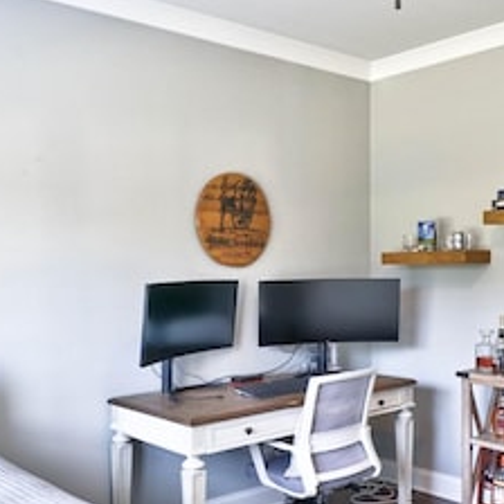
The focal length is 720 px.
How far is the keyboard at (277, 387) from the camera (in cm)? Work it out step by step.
Endpoints: (236, 389), (308, 380)
True size: about 33.9 cm
Size in pixels = sqrt((308 - 236)^2 + (389 - 380)^2) = 73 px
Distance = focal length * true size / size in pixels = 720 * 33.9 / 73 = 334.4 cm
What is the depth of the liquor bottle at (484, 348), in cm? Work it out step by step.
Endpoints: (486, 329), (486, 371)
True size: about 21.4 cm
Size in pixels = 371 - 329 = 42 px
Distance = focal length * true size / size in pixels = 720 * 21.4 / 42 = 366.9 cm
